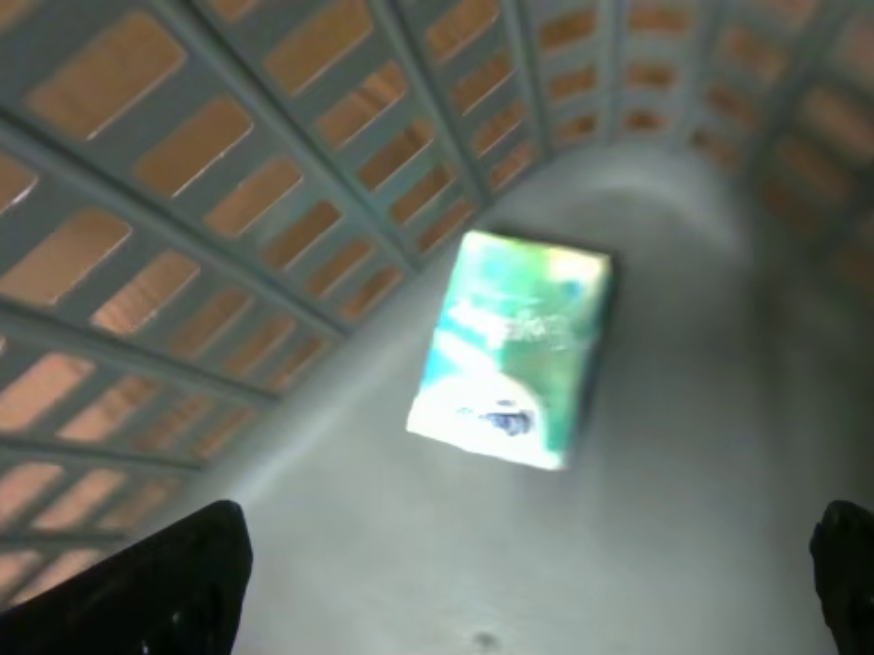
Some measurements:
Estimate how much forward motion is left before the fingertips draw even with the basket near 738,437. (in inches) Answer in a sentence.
It's 3.8 inches.
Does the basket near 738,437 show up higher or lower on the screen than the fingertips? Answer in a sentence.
In the photo, the basket near 738,437 appears higher than the fingertips.
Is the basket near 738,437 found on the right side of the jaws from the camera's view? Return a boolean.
True
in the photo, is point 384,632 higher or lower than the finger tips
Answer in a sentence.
Point 384,632 is lower in the photo.
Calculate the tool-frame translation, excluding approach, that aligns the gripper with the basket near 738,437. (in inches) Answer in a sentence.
You'd move 2.9 inches to the right and 2.0 inches down.
